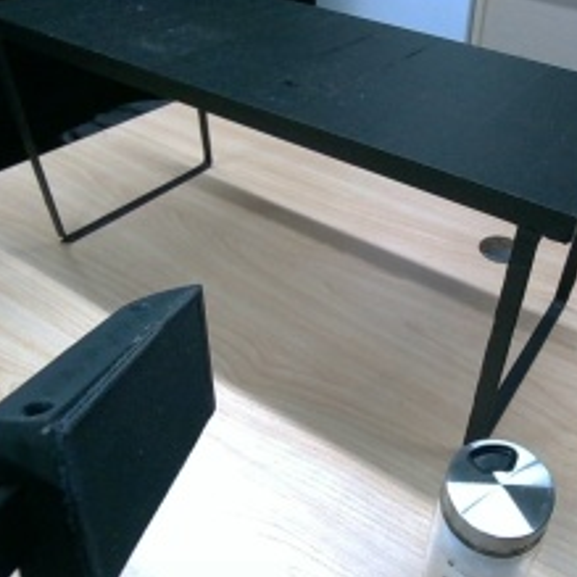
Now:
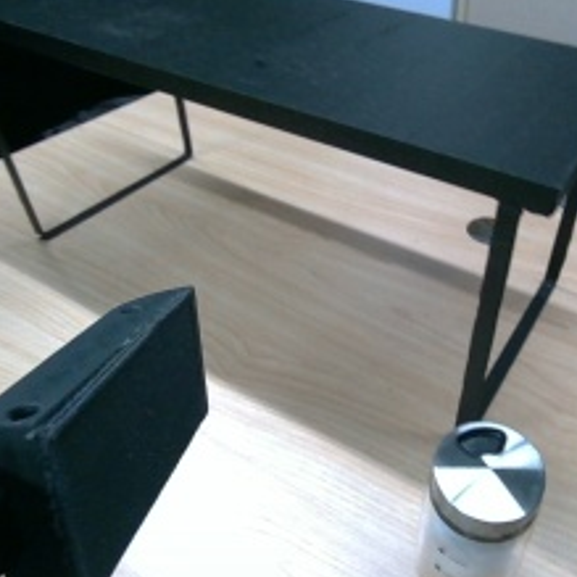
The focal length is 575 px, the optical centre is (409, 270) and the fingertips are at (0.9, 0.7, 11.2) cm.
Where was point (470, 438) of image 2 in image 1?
[482, 454]
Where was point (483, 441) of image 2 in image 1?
[494, 458]
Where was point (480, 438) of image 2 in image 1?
[492, 455]
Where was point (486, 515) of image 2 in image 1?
[496, 530]
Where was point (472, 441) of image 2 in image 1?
[484, 457]
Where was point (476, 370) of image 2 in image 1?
[488, 388]
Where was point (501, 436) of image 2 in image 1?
[513, 453]
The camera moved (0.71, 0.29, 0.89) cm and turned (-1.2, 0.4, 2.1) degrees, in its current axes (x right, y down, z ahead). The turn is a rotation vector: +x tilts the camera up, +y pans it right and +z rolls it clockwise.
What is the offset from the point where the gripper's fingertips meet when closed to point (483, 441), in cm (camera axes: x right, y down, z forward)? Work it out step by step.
In image 1: (494, 458)
Lens distortion: small
Without the rotation = (494, 458) rotated by (1.2, -0.4, -2.1) degrees = (496, 441)
Parallax in x = 496 − 483 = 13 px
Pixels from centre = 496 − 409 = 87 px
Depth = (focal length × move right − pixels from centre × move ahead) ÷ parallax = (575 × 0.71 − 87 × 0.89) ÷ 13 = (408.25 − 77.43) ÷ 13 = 330.82 ÷ 13 = 25.4 cm
Right of the camera = (x − centre x) × depth ÷ focal length = (483 − 409) × 25.4 ÷ 575 = 3.3 cm
Down from the camera = (y − centre y) × depth ÷ focal length = (441 − 270) × 25.4 ÷ 575 = 7.6 cm
From the fingertips = (right, down, depth) − fingertips = (3.3, 7.6, 25.4) − (0.9, 0.7, 11.2) = (2.4, 6.9, 14.2) cm
Between the fingers? no
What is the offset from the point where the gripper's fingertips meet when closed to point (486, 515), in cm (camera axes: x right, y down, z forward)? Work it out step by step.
In image 1: (496, 530)
Lens distortion: small, but the shift is too small to rely on once the turn is undone
Depth ≈ 23.2 cm
Right of the camera = (x − centre x) × depth ÷ focal length = (486 − 409) × 23.2 ÷ 575 = 3.1 cm
Down from the camera = (y − centre y) × depth ÷ focal length = (515 − 270) × 23.2 ÷ 575 = 9.9 cm
From the fingertips = (right, down, depth) − fingertips = (3.1, 9.9, 23.2) − (0.9, 0.7, 11.2) = (2.2, 9.2, 12.0) cm
Between the fingers? no
